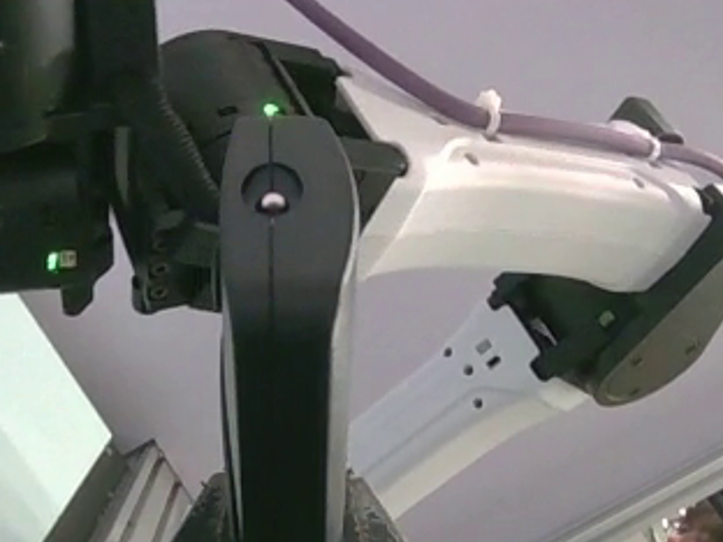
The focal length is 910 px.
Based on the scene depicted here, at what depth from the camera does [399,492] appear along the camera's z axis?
1.611 feet

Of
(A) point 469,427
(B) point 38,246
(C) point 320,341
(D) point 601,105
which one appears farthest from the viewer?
(D) point 601,105

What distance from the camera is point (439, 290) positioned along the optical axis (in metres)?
0.840

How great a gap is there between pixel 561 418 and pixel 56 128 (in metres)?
0.728

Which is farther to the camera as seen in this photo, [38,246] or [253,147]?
[38,246]

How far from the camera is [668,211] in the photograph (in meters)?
0.380

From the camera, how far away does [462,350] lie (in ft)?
1.560

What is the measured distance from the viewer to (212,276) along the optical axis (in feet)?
0.849

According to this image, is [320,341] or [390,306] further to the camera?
[390,306]

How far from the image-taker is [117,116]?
0.771 feet

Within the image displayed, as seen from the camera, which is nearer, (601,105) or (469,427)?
(469,427)

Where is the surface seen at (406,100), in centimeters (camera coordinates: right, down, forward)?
(1.6, -6.0, 33.1)

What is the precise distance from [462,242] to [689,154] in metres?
0.137

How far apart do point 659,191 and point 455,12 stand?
1.558 feet

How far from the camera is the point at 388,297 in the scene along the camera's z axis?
0.838 metres

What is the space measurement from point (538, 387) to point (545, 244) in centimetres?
10.9

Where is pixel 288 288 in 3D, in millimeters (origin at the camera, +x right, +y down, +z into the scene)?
(-7, 2, 85)

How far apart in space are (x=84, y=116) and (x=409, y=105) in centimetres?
13.0

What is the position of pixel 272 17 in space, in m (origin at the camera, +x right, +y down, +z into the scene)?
(-0.079, -0.221, 0.807)

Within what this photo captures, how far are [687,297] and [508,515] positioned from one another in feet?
1.778

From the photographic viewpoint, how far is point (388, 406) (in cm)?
49.4

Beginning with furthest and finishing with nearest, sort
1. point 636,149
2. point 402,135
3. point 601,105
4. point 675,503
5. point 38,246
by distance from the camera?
1. point 675,503
2. point 601,105
3. point 636,149
4. point 402,135
5. point 38,246

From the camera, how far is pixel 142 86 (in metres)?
0.234
